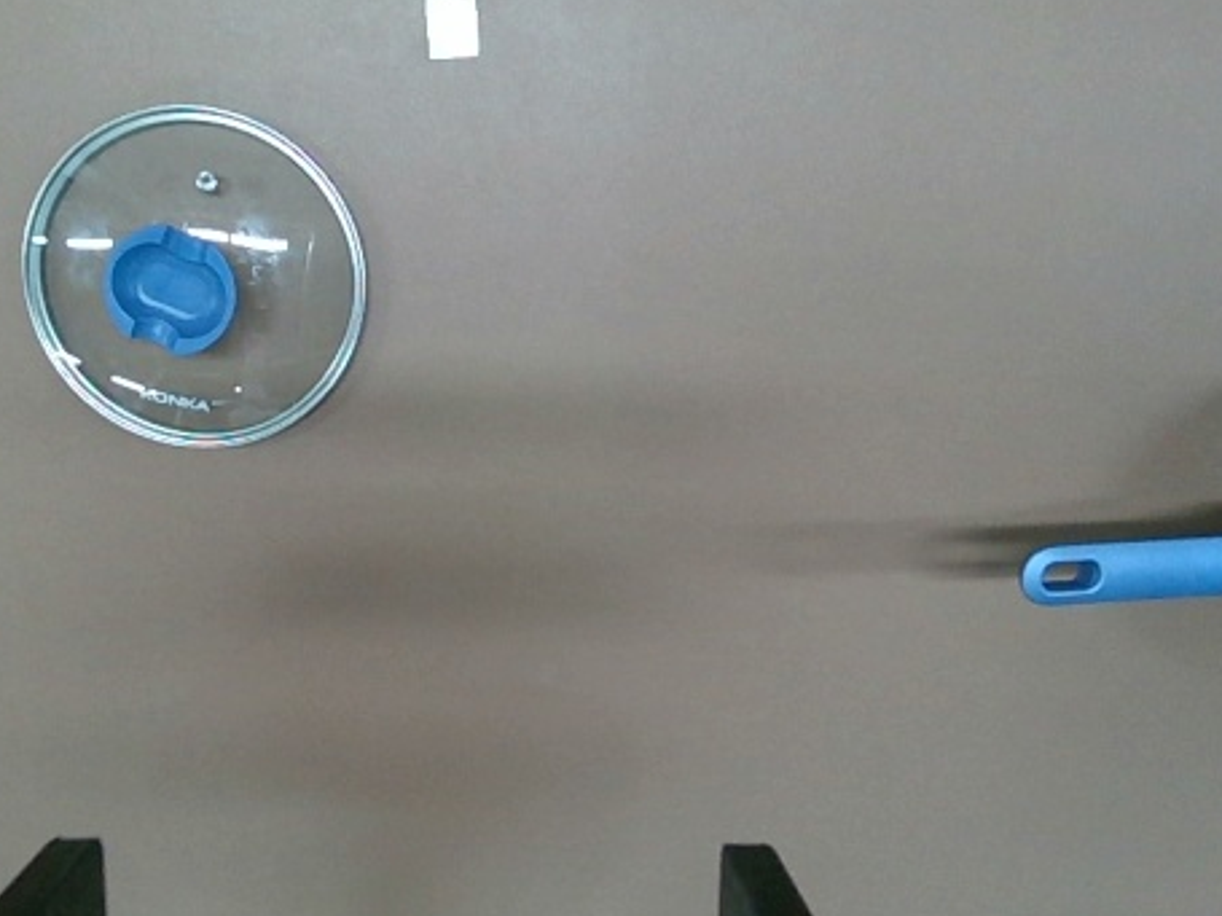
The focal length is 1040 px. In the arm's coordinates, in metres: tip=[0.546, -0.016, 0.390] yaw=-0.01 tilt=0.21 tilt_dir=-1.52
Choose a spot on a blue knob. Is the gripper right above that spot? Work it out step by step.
Blue knob: pixel (167, 280)
Going straight down, the gripper lands at: (452, 365)
Error right in the image ≈ -0.130 m
Error up in the image ≈ 0.053 m
Image right, in the arm's axes = (cos(yaw), sin(yaw)) = (cos(-0.01), sin(-0.01)) = (1.000, -0.010)
Image up, in the arm's axes = (-sin(yaw), cos(yaw)) = (0.010, 1.000)
Move = error right × image right + error up × image up = -0.130 × (1.000, -0.010) + 0.053 × (0.010, 1.000) = (-0.129, 0.054) m
New position = tip + move = (0.546, -0.016) + (-0.129, 0.054) = (0.417, 0.038) m
Distance to move = √((-0.129)² + 0.054²) = 0.140 m
Lined up (within 0.02 m)? 0.140 ≥ 0.02, so no
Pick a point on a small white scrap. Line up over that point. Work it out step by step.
Small white scrap: pixel (455, 20)
Going straight down, the gripper lands at: (452, 365)
Error right in the image ≈ 0.007 m
Error up in the image ≈ 0.167 m
Image right, in the arm's axes = (cos(yaw), sin(yaw)) = (cos(-0.01), sin(-0.01)) = (1.000, -0.010)
Image up, in the arm's axes = (-sin(yaw), cos(yaw)) = (0.010, 1.000)
Move = error right × image right + error up × image up = 0.007 × (1.000, -0.010) + 0.167 × (0.010, 1.000) = (0.009, 0.167) m
New position = tip + move = (0.546, -0.016) + (0.009, 0.167) = (0.555, 0.151) m
Distance to move = √(0.009² + 0.167²) = 0.167 m
Lined up already (within 0.02 m)? 0.167 ≥ 0.02, so no
